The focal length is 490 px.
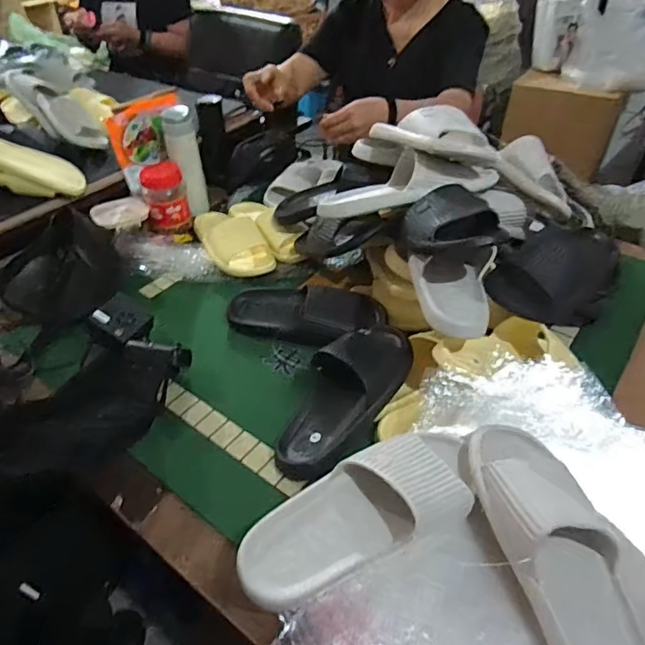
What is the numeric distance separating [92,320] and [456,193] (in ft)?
1.872

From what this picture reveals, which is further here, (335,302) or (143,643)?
(143,643)

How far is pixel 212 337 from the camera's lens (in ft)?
2.694

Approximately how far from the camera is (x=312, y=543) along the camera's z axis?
1.555 feet

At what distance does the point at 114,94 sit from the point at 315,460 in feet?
4.466

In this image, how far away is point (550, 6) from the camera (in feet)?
6.295

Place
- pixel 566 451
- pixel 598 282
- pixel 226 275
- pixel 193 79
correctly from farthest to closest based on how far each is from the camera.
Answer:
1. pixel 193 79
2. pixel 226 275
3. pixel 598 282
4. pixel 566 451

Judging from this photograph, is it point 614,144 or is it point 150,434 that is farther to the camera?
point 614,144

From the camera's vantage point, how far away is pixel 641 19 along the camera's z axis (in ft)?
5.934

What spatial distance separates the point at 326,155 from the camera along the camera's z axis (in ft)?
4.498

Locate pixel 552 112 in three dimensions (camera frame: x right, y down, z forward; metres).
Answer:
(0.882, -0.807, 1.937)

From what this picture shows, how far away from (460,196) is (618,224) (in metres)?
0.664

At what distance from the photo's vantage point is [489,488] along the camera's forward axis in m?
0.492

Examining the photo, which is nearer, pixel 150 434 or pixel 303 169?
pixel 150 434

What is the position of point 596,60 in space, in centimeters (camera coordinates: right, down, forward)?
(103.4, -98.9, 191.5)

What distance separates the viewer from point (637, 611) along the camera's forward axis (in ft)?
1.473

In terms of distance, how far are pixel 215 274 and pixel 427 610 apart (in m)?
0.670

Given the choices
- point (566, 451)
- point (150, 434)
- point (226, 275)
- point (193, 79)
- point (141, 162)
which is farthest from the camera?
point (193, 79)

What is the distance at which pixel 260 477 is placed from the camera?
61.1cm

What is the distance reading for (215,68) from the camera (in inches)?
66.00

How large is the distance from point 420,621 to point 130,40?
6.096 ft

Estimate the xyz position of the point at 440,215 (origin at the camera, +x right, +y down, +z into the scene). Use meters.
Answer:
(0.153, -0.139, 0.648)

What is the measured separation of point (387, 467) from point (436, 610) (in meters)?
0.136
